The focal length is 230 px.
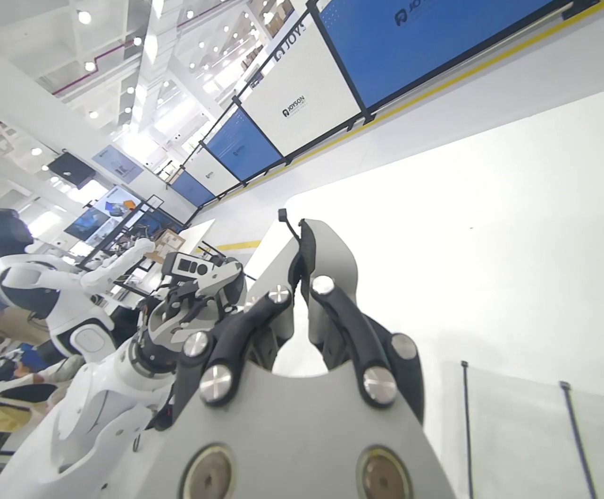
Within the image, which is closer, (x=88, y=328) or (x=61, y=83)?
(x=88, y=328)

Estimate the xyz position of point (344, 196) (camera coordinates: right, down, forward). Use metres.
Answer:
(0.099, -0.110, 0.538)

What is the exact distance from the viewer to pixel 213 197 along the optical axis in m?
4.21

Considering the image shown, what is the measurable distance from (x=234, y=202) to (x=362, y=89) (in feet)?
7.54

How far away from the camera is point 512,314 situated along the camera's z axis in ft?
0.71

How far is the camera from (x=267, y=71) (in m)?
2.27

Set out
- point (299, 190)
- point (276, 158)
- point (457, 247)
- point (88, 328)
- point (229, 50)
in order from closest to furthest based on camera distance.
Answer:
point (457, 247)
point (88, 328)
point (299, 190)
point (276, 158)
point (229, 50)

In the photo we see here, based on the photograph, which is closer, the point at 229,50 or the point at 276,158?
the point at 276,158

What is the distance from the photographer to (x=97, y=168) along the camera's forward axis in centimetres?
381.8

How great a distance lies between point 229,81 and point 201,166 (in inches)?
138.99

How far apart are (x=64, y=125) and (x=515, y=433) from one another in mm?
5993

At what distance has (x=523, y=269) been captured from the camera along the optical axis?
0.23 meters

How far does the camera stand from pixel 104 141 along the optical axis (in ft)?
12.81

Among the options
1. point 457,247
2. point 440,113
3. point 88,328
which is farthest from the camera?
point 440,113

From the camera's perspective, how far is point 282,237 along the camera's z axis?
620 mm

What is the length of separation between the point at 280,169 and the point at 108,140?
3.60 meters

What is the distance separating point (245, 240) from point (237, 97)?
5.944 ft

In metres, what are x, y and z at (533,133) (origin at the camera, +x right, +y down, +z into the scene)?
(0.333, -0.156, 0.312)

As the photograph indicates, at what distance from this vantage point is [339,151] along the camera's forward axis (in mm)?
2196

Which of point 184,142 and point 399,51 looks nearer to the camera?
point 399,51

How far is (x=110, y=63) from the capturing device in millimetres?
4733

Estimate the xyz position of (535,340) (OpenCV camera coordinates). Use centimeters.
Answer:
(21.3, 9.3, 19.7)

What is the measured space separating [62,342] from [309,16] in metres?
2.93
